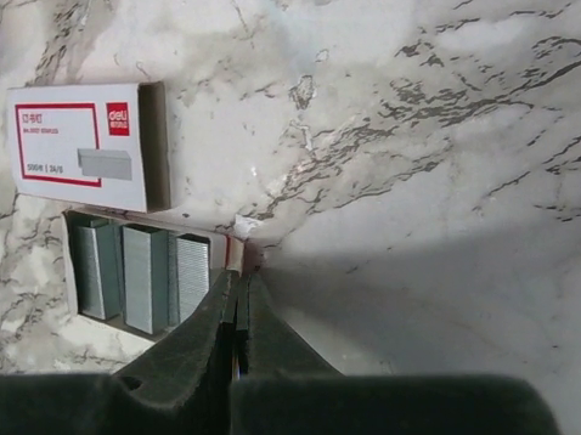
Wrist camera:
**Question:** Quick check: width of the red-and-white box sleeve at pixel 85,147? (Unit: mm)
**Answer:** around 39 millimeters

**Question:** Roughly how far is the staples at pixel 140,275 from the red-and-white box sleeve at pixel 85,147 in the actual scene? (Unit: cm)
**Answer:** around 4.5 centimeters

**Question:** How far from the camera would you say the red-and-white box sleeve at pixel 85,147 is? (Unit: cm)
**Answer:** around 17.1 centimeters

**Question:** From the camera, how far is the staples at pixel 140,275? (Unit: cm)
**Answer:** around 17.5 centimeters

